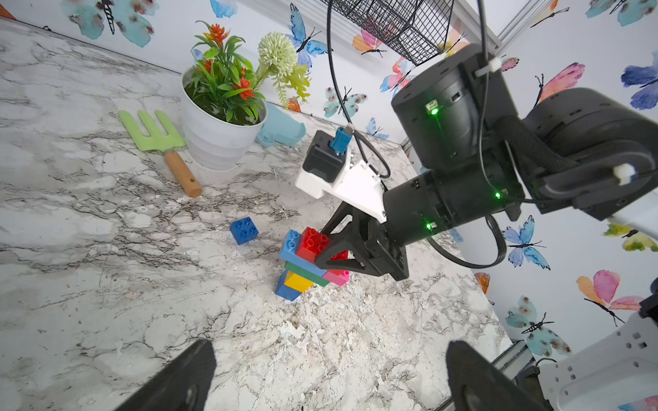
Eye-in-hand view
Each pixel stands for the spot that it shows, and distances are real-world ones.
Measure pixel (x=104, y=81) to pixel (x=466, y=212), straight line. Use a full sentence.
Answer:
The straight-line distance between pixel (x=104, y=81) and pixel (x=466, y=212) is 58.4cm.
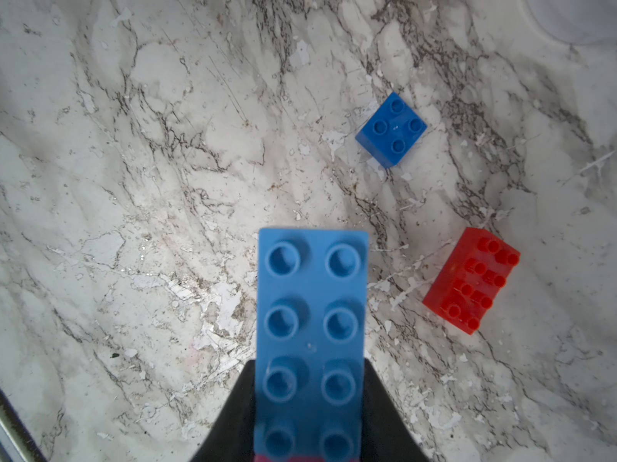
Measure pixel (x=154, y=43) to pixel (x=543, y=195), straight line. Use a full sentence.
Answer:
The straight-line distance between pixel (x=154, y=43) and pixel (x=543, y=195) is 29.7cm.
